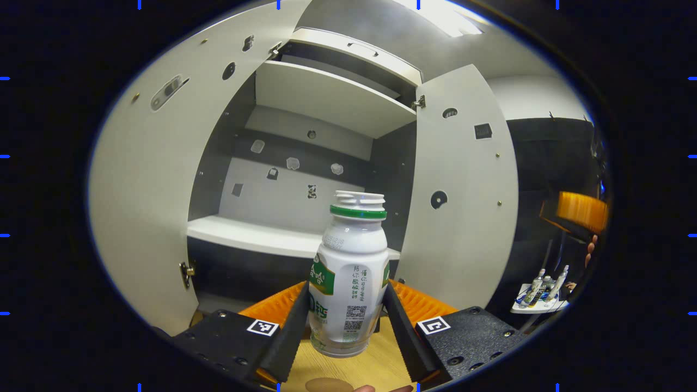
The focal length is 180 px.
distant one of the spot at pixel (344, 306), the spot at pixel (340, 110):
spot at pixel (340, 110)
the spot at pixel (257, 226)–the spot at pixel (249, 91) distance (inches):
16.9
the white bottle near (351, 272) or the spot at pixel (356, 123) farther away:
spot at pixel (356, 123)
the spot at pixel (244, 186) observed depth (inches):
18.9
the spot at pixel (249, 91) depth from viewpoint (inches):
13.1
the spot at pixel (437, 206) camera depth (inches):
13.0
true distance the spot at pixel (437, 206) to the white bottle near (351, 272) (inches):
11.9
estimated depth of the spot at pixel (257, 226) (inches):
16.6
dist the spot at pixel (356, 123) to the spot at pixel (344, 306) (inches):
23.6
